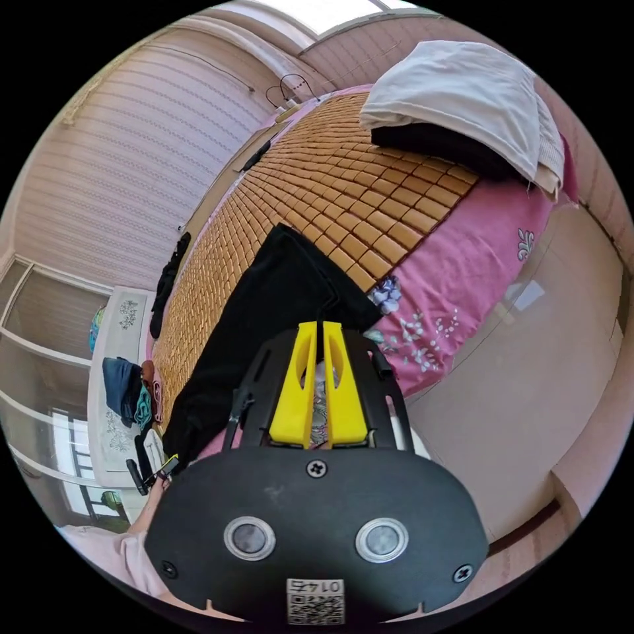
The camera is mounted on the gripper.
Question: Of the two, the spot at (448, 257) and the spot at (325, 266), which one is farther back? Reply in plain English.
Answer: The spot at (325, 266) lies farther out.

